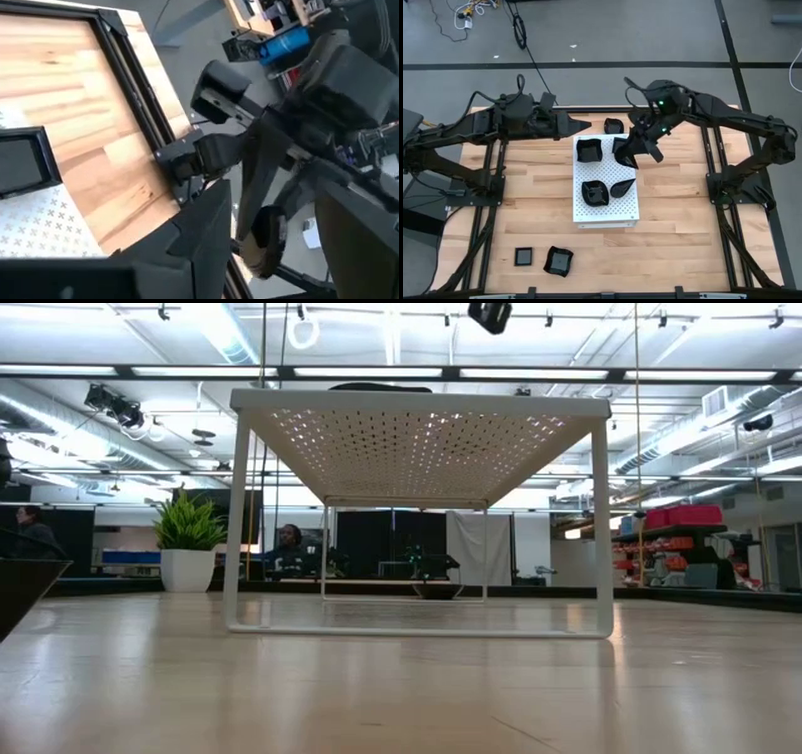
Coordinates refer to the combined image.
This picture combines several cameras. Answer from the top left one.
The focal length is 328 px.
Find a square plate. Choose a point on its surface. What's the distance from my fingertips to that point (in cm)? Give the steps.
Where the fingertips would meet: at (276, 196), depth ≈ 11.0 cm
Square plate: at (14, 159), depth ≈ 30.0 cm
Ahead = object depth - fingertip depth = 30.0 - 11.0 = 19.0 cm
Right of the fingertips ≈ -22.5 cm
Down from the fingertips ≈ 0.0 cm
Total distance = √(ahead² + right² + down²) = √(19.0² + (-22.5)² + 0.0²) = 29.4 cm
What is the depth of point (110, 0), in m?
2.164
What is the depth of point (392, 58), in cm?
23.6
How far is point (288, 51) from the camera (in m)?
4.055
